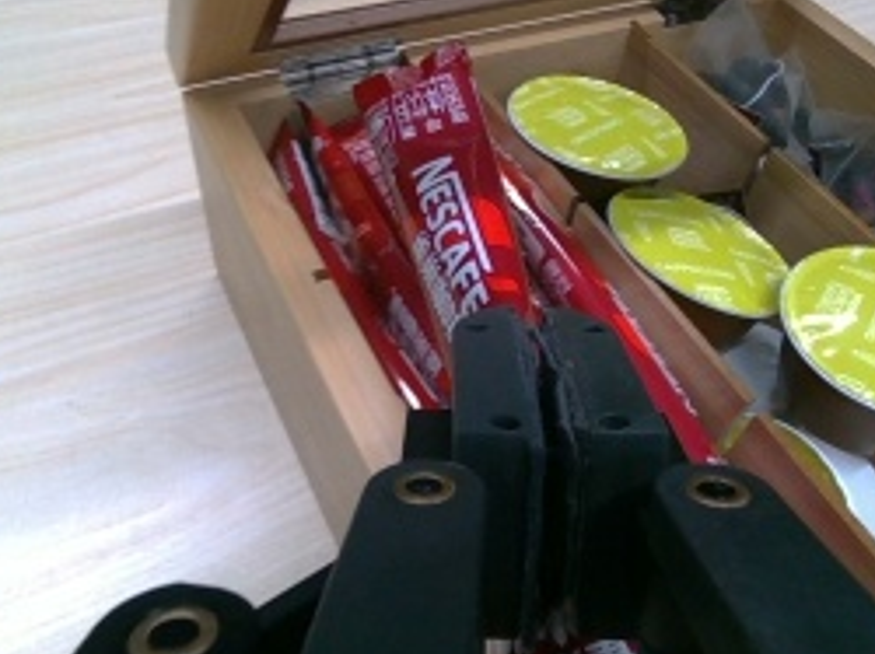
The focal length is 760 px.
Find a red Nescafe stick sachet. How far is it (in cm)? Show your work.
Pixel: (418, 99)
Edges: (406, 205), (497, 180)
Size in pixels = sqrt((497 - 406)^2 + (205 - 180)^2) = 94 px
Actual size: about 1.9 cm
Distance = focal length * actual size / size in pixels = 760 * 1.9 / 94 = 15.4 cm
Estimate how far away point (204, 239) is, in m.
0.276
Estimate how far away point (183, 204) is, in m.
0.285
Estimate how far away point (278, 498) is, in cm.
21.6
